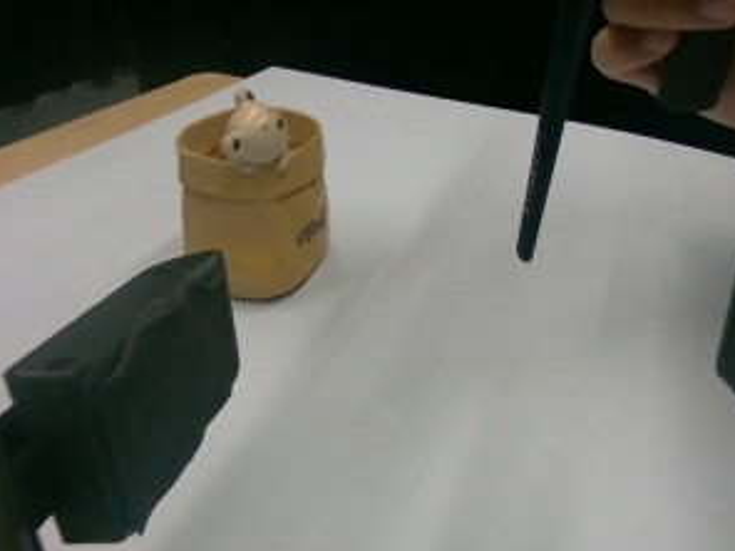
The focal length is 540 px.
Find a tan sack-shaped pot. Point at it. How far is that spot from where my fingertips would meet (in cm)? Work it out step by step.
Where the fingertips would meet: at (487, 307), depth ≈ 11.2 cm
Tan sack-shaped pot: at (254, 214), depth ≈ 26.2 cm
Ahead = object depth − fingertip depth = 26.2 − 11.2 = 15.0 cm
Right of the fingertips ≈ -10.0 cm
Down from the fingertips ≈ -4.3 cm
Total distance = √(ahead² + right² + down²) = √(15.0² + (-10.0)² + (-4.3)²) = 18.5 cm
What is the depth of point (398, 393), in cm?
24.9
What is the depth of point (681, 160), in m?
0.484
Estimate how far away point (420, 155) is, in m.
0.453
